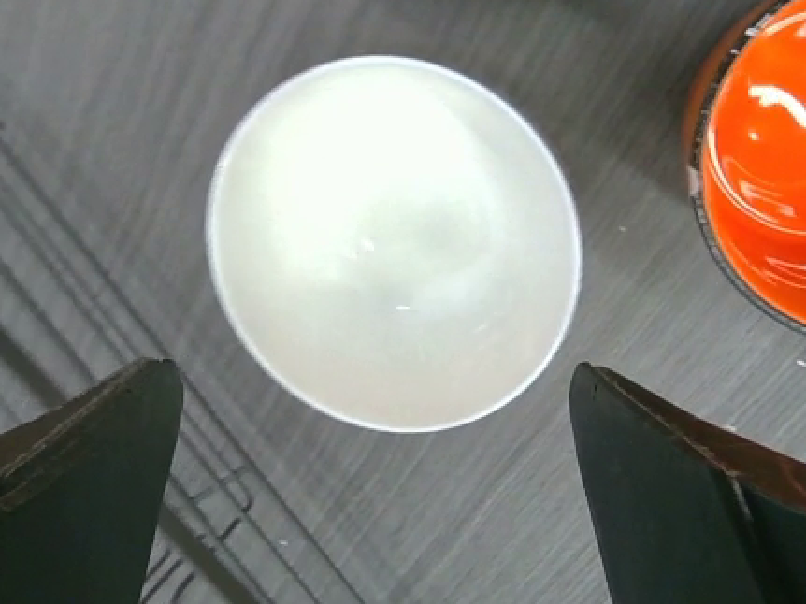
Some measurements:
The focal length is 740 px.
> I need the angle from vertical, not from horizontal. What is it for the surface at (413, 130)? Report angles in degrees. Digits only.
36
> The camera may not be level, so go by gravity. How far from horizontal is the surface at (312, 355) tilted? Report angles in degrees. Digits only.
67
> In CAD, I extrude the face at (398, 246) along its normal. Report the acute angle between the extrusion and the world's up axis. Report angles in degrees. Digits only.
17
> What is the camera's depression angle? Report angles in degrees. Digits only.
65
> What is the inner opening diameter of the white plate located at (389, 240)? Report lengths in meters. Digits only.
0.11
